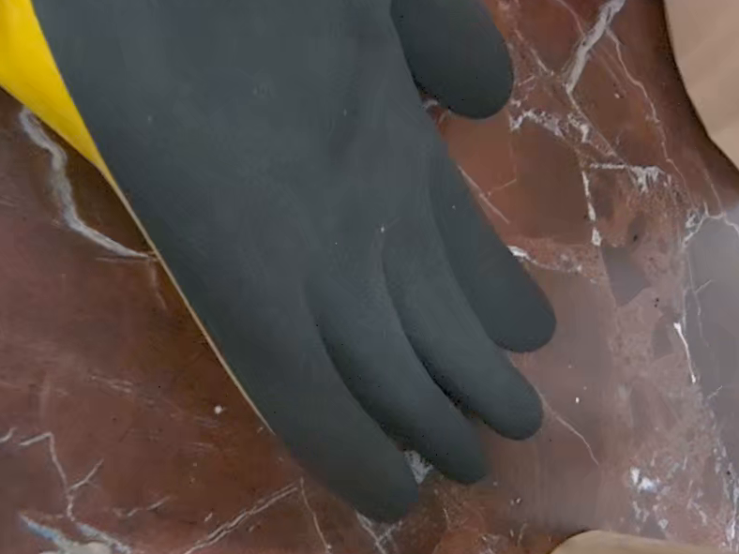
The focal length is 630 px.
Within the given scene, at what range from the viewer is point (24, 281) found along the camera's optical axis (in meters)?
0.139

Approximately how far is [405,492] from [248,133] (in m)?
0.083

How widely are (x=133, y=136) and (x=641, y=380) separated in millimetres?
216

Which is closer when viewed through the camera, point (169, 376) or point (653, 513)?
point (169, 376)

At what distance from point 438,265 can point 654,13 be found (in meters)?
0.201

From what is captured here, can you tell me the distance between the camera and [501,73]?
20.5 cm

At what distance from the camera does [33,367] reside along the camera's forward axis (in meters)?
0.136

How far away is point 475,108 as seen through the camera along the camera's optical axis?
208mm

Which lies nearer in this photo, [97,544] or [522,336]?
[97,544]

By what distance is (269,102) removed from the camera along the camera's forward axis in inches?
5.72

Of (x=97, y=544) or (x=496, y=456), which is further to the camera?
(x=496, y=456)

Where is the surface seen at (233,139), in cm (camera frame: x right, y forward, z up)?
(-2.9, 13.8, 2.7)

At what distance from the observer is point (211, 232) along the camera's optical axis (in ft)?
0.425

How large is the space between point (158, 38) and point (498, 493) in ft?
0.518

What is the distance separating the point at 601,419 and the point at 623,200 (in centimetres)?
8.7

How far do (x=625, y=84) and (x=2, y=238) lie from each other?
0.247 meters

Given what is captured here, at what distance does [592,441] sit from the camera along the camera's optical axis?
0.235 meters

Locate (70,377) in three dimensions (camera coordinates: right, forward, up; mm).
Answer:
(-68, 140, -22)

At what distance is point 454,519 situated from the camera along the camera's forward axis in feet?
0.631

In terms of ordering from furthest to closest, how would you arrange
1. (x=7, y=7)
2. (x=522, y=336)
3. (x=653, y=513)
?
(x=653, y=513) → (x=522, y=336) → (x=7, y=7)

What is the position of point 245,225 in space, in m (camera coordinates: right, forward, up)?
(-0.026, 0.134, 0.009)

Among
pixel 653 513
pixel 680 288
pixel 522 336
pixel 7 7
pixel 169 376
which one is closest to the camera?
pixel 7 7

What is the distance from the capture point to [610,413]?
24.3cm
